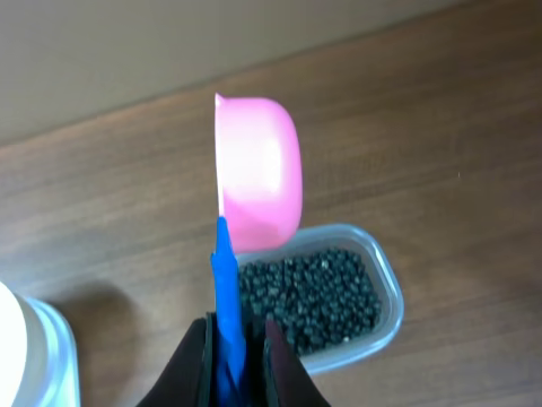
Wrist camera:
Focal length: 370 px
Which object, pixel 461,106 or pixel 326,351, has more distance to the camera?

pixel 461,106

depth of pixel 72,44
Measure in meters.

0.420

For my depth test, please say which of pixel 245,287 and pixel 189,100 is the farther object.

pixel 189,100

